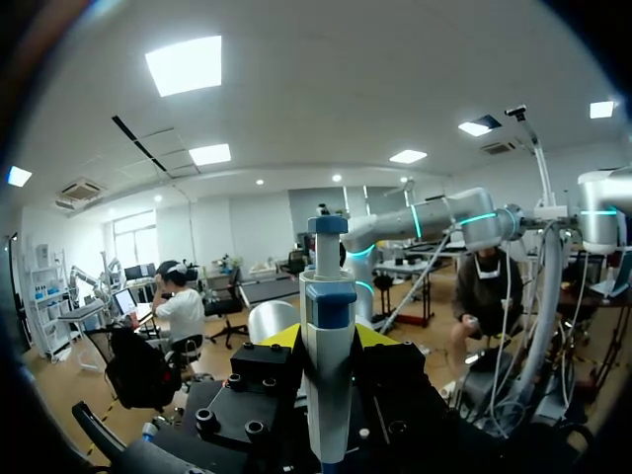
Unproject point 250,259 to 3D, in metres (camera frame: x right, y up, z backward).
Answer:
(-1.855, -0.298, -4.920)

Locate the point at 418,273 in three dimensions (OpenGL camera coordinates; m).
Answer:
(0.985, -0.278, -2.084)

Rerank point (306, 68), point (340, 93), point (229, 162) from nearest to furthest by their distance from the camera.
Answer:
point (306, 68), point (340, 93), point (229, 162)

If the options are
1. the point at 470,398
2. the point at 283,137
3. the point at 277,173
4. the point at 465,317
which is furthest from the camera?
the point at 277,173

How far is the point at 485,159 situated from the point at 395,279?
3898mm

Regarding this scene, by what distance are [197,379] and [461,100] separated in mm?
4214

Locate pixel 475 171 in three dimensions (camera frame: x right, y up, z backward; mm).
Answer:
(4204, 2134, -4523)

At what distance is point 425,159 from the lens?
4.129 meters

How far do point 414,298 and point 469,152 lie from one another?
3.416 m

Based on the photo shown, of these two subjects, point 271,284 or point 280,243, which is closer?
point 271,284

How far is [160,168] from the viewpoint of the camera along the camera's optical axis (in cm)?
233.7

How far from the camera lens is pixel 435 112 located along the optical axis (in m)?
2.052

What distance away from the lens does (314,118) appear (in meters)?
2.229

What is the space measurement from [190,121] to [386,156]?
3590 millimetres

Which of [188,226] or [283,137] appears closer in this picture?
[283,137]

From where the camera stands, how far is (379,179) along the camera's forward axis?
218.13 inches

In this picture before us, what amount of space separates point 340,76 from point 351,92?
31.1 cm

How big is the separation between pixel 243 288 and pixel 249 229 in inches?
122.10

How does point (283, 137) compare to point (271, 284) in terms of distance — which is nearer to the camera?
point (271, 284)

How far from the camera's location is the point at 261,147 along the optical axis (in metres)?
2.823

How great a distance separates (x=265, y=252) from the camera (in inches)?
200.81

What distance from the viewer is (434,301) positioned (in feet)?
9.508

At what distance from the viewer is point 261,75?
1.283 m
